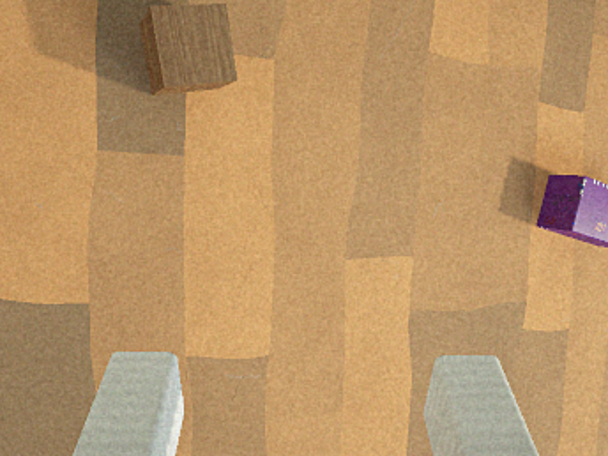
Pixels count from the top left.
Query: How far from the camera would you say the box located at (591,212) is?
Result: 39.1cm.
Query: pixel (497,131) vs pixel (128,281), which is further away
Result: Pixel (497,131).
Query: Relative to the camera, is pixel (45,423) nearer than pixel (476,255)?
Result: Yes.
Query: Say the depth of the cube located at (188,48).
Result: 25.8cm.
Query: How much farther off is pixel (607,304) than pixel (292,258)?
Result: 12.5cm.
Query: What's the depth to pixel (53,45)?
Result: 26.7cm.
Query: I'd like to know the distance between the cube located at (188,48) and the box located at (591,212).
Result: 30.1cm.
